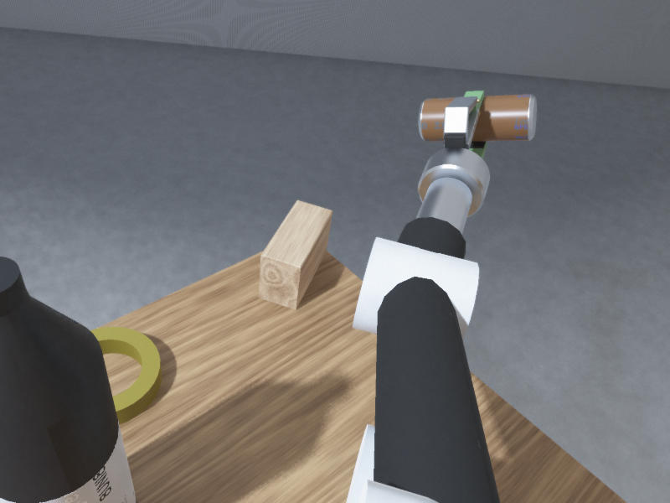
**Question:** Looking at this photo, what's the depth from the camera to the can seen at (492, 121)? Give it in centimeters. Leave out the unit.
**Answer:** 65.2

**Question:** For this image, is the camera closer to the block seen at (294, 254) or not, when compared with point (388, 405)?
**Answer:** No.

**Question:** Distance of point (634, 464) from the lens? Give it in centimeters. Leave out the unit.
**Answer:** 151.9

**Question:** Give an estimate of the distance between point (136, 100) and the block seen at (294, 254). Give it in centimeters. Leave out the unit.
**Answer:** 228.2

